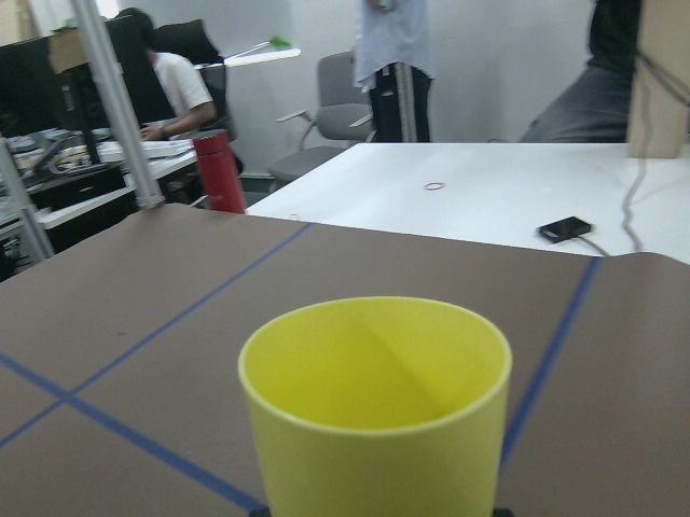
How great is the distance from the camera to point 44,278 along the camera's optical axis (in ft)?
2.608

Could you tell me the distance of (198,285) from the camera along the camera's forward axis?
65.8 cm

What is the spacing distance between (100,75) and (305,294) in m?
0.595

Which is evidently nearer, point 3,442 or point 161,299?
point 3,442

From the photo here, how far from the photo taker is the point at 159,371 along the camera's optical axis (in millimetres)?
514

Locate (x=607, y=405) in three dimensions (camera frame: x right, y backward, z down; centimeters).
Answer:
(19.1, -36.3, 10.6)

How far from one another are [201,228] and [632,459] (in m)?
0.690

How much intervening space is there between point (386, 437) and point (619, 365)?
0.351 m

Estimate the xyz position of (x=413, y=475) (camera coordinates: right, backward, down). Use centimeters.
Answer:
(1.6, -11.4, 4.9)

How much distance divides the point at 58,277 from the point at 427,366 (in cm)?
78.4

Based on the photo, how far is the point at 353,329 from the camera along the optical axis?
0.560 feet

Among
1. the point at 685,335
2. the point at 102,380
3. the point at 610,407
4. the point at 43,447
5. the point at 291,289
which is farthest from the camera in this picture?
the point at 291,289

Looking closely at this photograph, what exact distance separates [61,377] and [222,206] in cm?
44.0

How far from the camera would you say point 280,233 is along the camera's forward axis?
29.49 inches

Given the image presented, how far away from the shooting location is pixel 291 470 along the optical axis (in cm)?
12.5

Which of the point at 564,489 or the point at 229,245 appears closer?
the point at 564,489

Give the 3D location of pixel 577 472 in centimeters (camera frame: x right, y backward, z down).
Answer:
(15.0, -32.2, 13.7)

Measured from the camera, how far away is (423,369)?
16.8 centimetres

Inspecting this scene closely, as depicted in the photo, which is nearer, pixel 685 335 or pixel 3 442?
pixel 685 335

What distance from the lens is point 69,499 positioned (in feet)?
1.291

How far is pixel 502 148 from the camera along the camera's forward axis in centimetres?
105.2

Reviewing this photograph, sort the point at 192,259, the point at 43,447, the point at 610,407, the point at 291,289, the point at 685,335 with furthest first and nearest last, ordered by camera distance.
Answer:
1. the point at 192,259
2. the point at 291,289
3. the point at 43,447
4. the point at 685,335
5. the point at 610,407

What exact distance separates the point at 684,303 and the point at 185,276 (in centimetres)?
57.7
